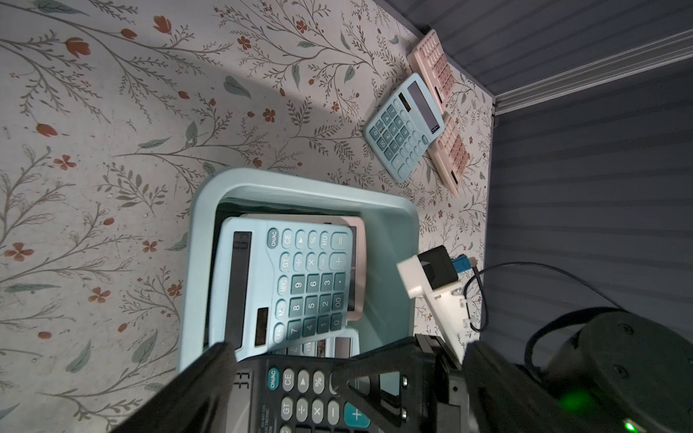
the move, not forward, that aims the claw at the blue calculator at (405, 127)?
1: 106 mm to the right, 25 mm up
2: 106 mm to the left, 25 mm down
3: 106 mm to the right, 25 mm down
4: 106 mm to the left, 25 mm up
1
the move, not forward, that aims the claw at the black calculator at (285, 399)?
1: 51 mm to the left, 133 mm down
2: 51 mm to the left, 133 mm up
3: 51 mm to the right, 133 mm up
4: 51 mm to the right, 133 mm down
1
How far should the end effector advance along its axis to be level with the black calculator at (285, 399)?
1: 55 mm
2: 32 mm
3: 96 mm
1
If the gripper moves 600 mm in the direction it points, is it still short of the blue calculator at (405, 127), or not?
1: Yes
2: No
2
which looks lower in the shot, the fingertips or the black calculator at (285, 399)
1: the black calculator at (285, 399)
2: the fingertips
1
